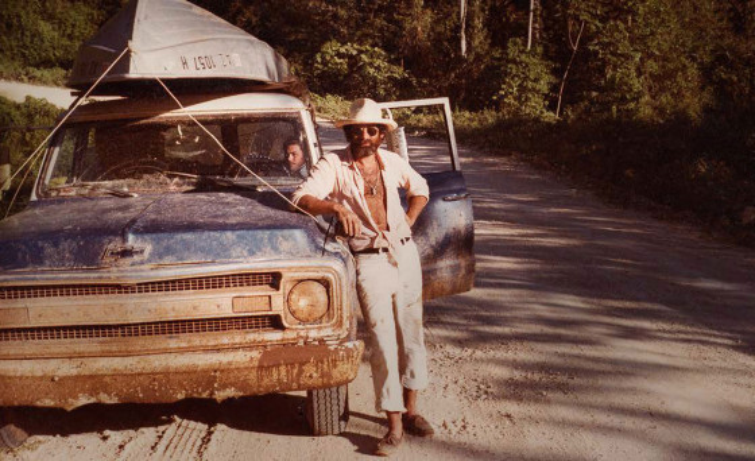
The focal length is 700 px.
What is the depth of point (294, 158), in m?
4.54
